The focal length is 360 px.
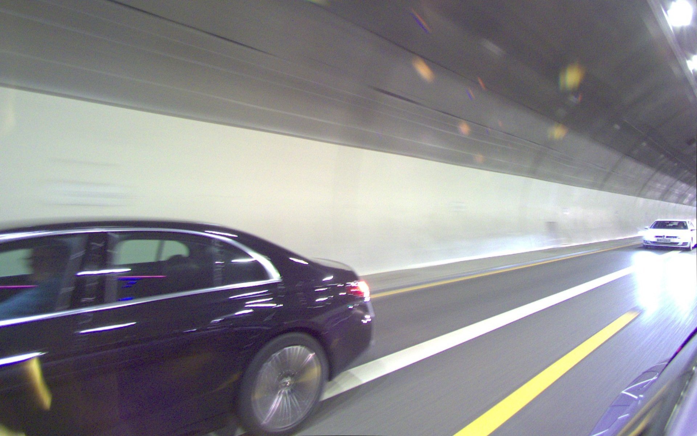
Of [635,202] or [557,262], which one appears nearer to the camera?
[557,262]

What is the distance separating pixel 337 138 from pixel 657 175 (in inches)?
1234

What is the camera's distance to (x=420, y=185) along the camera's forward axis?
10.4 meters

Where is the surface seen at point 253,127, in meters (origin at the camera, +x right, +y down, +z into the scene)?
(-1.71, -1.58, 6.82)

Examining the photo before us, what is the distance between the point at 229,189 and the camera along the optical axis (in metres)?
6.80

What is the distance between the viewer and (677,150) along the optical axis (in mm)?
25469

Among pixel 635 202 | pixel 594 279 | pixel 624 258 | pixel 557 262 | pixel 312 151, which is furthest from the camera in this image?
pixel 635 202

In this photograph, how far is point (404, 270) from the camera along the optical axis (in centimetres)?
934

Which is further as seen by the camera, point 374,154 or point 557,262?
point 557,262

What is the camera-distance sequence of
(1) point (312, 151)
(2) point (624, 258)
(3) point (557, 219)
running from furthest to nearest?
(3) point (557, 219) → (2) point (624, 258) → (1) point (312, 151)

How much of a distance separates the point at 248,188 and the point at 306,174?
4.44ft

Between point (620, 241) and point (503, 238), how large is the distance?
1148cm

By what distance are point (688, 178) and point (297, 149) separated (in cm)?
4416

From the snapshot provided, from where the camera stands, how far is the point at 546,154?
48.6 ft

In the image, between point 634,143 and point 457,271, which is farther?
point 634,143

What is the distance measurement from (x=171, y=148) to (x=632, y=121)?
798 inches

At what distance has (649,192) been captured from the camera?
2944 cm

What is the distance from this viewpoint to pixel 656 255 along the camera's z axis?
1399 centimetres

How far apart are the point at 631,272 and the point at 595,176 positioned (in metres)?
12.0

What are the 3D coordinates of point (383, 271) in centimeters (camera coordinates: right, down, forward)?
(100, 138, 905)

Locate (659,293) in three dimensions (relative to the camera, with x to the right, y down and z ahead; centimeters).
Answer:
(617, 149, 705)

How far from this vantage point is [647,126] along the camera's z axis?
61.5ft

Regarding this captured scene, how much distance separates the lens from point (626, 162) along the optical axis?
70.2 ft
